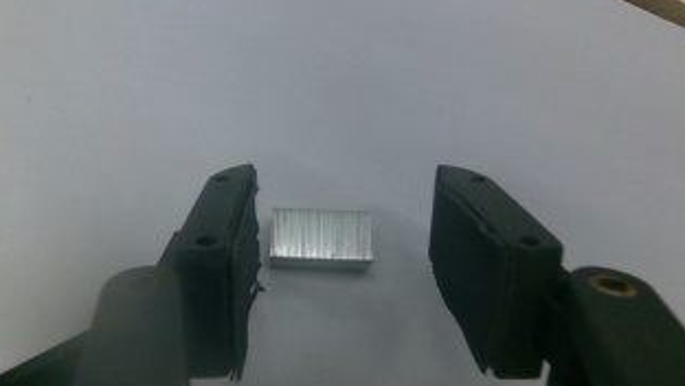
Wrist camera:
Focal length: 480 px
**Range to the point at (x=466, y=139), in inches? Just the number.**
5.4

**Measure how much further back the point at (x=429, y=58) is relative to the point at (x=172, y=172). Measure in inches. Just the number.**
1.0

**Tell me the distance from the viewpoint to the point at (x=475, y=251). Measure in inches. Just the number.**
3.1

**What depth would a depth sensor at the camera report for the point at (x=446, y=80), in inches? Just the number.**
5.7

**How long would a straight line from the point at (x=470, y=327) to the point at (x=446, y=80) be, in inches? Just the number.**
3.4

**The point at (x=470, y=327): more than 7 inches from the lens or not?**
No.

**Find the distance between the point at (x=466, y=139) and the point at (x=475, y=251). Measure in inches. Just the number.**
2.5

